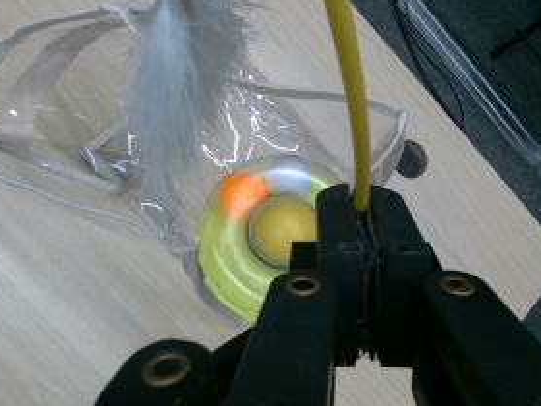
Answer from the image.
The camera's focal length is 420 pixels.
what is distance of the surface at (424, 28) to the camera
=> The range from the camera to the surface at (424, 28) is 126.2 centimeters.
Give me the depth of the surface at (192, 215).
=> The distance between the lens and the surface at (192, 215) is 46.4 centimeters.
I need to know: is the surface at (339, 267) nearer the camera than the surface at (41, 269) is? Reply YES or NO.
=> YES.
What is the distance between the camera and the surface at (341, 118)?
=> From the lens, the surface at (341, 118) is about 50.3 centimeters away.
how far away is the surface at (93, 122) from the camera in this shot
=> From where the picture was taken, the surface at (93, 122) is about 46.1 centimeters away.
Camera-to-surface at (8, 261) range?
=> In this image, the depth of the surface at (8, 261) is roughly 43.5 centimeters.
